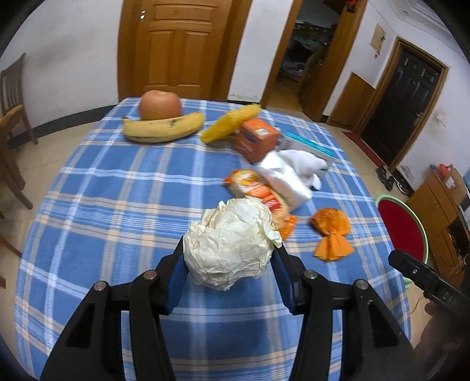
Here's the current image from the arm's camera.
**Question:** How wide do my fingers need to spread to hold the silver packet, in millimetres?
**Answer:** Approximately 32 millimetres

**Question:** Of the silver packet and the white tissue at <232, 243>, which one is farther from the camera?
**Answer:** The silver packet

**Question:** What's the distance from my viewpoint to the blue plaid cloth, in millimetres?
**Answer:** Approximately 174 millimetres

